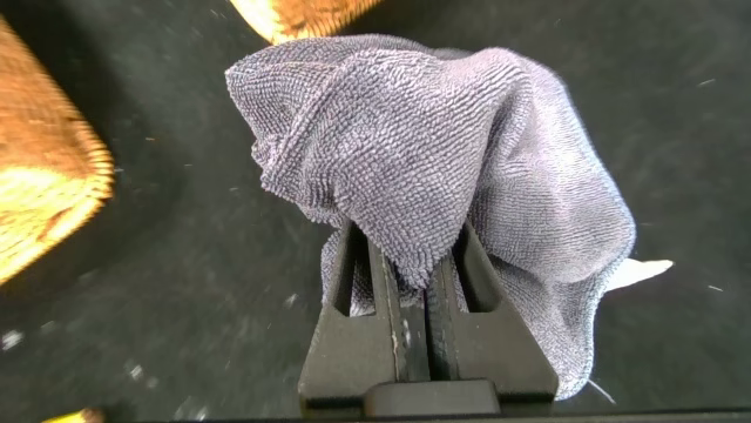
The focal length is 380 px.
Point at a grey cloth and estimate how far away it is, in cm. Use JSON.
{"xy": [418, 136], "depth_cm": 8.0}
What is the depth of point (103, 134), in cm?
18.3
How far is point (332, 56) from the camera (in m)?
0.095
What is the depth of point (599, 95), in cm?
20.2
